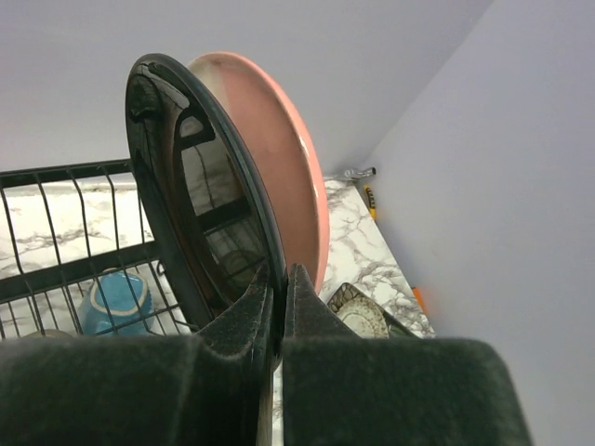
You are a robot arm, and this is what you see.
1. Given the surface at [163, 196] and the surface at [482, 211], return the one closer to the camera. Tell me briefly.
The surface at [163, 196], by the look of it.
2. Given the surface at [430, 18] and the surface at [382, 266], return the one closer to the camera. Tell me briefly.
The surface at [430, 18], by the look of it.
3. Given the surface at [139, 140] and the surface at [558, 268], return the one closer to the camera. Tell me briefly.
The surface at [139, 140], by the look of it.
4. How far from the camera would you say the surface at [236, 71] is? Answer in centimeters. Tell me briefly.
Around 22.4 centimeters.
